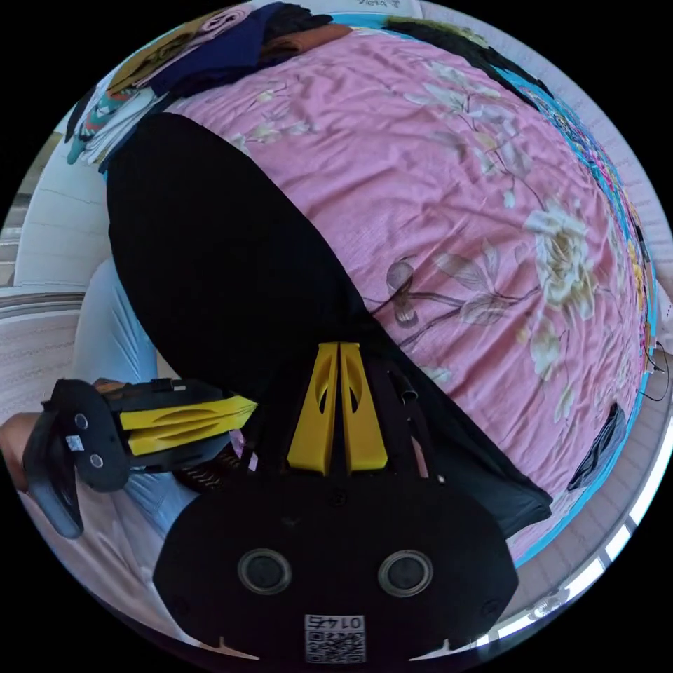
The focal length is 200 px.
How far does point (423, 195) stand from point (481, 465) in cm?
30.4

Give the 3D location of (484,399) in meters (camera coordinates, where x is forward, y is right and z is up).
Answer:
(0.170, 0.159, -0.062)

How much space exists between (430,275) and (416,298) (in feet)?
0.092

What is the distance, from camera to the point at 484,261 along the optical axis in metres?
0.158

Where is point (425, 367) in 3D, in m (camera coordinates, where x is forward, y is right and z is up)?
(0.175, 0.085, -0.024)

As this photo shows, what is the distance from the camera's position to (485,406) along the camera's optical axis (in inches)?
6.72

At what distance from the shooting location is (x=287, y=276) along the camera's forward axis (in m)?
0.165

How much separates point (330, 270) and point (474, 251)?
150 mm

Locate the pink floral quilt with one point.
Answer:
(456,176)

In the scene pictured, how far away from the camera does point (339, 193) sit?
158 mm

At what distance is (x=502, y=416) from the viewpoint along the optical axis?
168 millimetres

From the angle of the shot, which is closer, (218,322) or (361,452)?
(361,452)

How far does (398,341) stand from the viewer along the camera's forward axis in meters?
0.173

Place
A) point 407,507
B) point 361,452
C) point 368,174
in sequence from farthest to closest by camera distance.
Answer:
1. point 368,174
2. point 361,452
3. point 407,507

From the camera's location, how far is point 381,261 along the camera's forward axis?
0.168 m

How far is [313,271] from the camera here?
16.6 centimetres

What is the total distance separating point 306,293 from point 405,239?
0.350 ft

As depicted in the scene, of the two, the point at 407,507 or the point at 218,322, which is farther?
the point at 218,322
